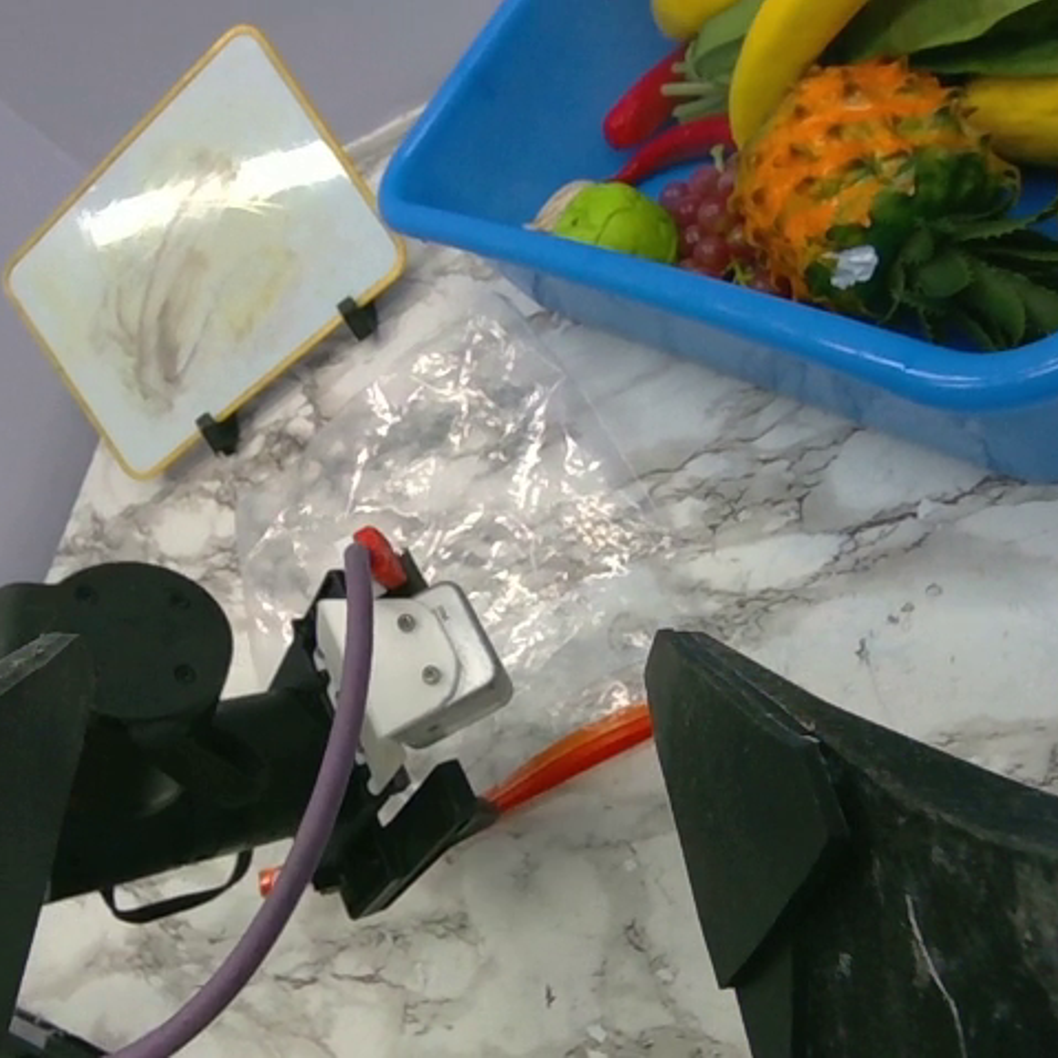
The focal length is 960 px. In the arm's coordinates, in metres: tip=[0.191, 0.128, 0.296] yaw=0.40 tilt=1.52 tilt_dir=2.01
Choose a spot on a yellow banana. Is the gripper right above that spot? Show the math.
Yellow banana: at (1021, 107)
Where the gripper would land: (900, 956)
Error right in the image ~ 0.154 m
Error up in the image ~ 0.291 m
Image right, in the arm's axes = (cos(yaw), sin(yaw)) = (cos(0.40), sin(0.40)) = (0.921, 0.389)
Image up, in the arm's axes = (-sin(yaw), cos(yaw)) = (-0.389, 0.921)
Move = error right * image right + error up * image up = 0.154 * (0.921, 0.389) + 0.291 * (-0.389, 0.921) = (0.029, 0.328) m
New position = tip + move = (0.191, 0.128) + (0.029, 0.328) = (0.220, 0.456) m
Distance to move = sqrt(0.029**2 + 0.328**2) = 0.329 m
Lined up (within 0.02 m)? 0.329 >= 0.02, so no
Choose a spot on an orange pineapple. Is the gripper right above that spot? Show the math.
Orange pineapple: at (877, 191)
Where the gripper would land: (900, 956)
Error right in the image ~ 0.094 m (measured in the arm's xy plane; from this camera angle, the point appears left of the landing spot)
Error up in the image ~ 0.250 m
Image right, in the arm's axes = (cos(yaw), sin(yaw)) = (cos(0.40), sin(0.40)) = (0.921, 0.389)
Image up, in the arm's axes = (-sin(yaw), cos(yaw)) = (-0.389, 0.921)
Move = error right * image right + error up * image up = 0.094 * (0.921, 0.389) + 0.250 * (-0.389, 0.921) = (-0.011, 0.267) m
New position = tip + move = (0.191, 0.128) + (-0.011, 0.267) = (0.180, 0.395) m
Distance to move = sqrt((-0.011)**2 + 0.267**2) = 0.267 m
Lined up (within 0.02 m)? 0.267 >= 0.02, so no
